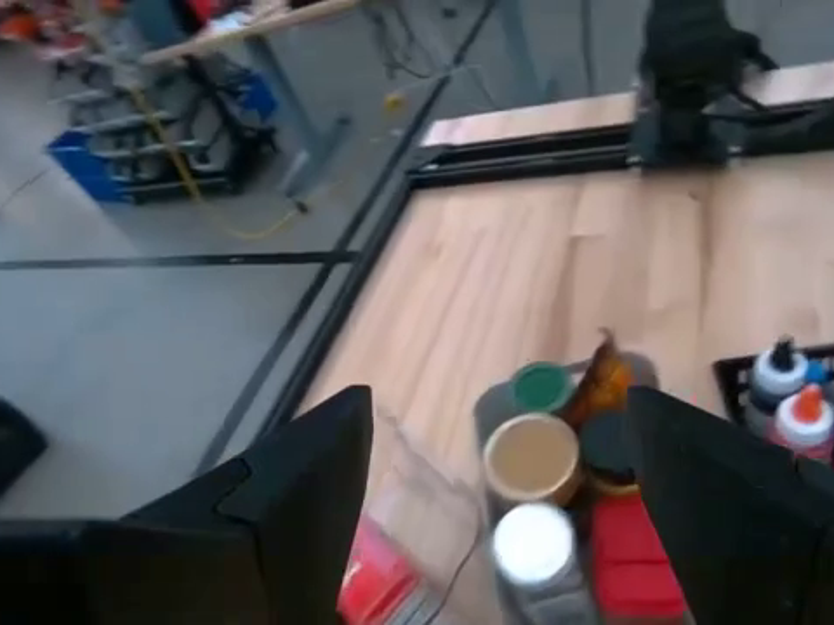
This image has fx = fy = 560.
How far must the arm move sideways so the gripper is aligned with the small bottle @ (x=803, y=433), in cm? Right: 19.1 centimetres.
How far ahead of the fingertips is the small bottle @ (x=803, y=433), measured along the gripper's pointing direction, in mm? 182 millimetres.
